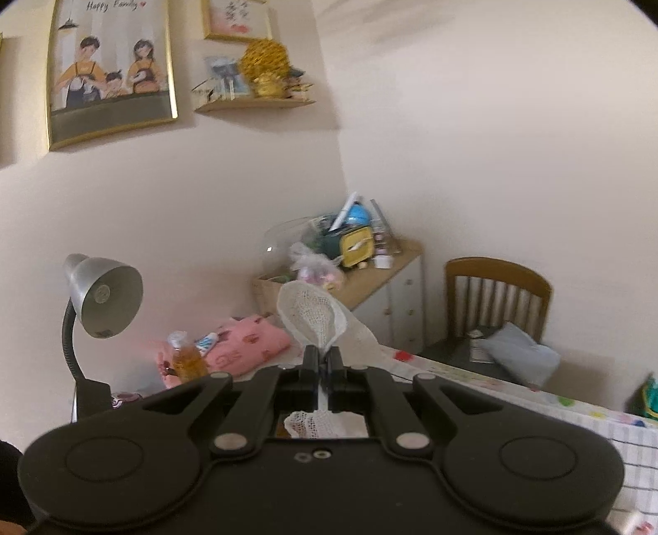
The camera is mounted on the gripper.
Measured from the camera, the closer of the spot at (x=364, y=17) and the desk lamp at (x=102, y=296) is the desk lamp at (x=102, y=296).
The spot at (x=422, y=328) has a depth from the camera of 136.0cm.
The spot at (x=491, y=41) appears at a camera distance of 75.0cm.
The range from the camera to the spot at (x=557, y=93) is 68.9cm.
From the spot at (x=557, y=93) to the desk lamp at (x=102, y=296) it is 133.8cm.
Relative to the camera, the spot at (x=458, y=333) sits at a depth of 123.2cm.
